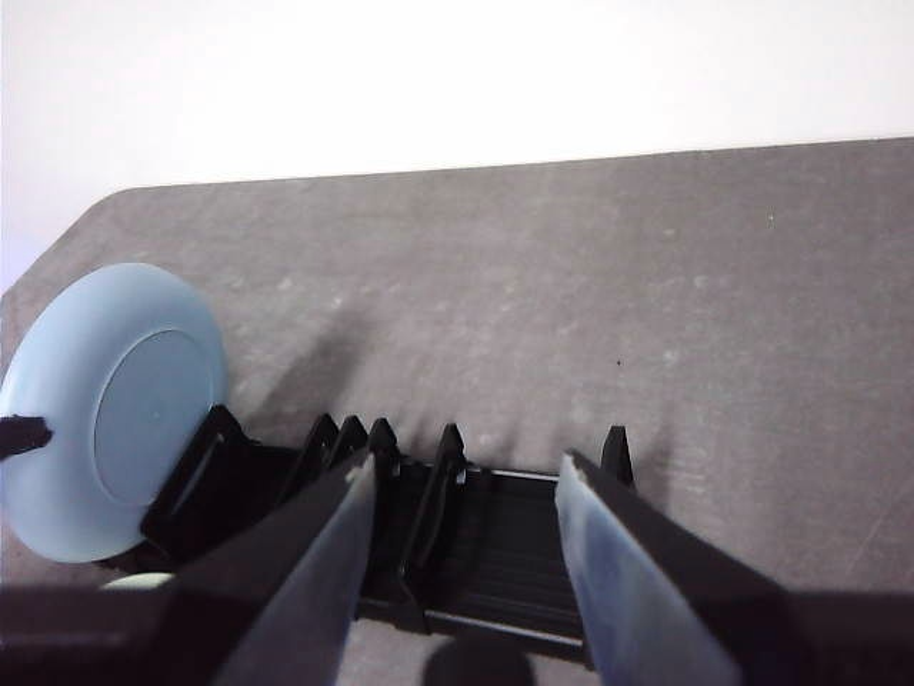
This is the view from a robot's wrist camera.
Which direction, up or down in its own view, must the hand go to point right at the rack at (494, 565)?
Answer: down
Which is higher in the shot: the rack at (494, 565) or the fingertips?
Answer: the fingertips
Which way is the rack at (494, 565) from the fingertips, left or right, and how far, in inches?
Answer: right by 0.7
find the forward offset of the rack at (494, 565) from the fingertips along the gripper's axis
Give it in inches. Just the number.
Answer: 8.9
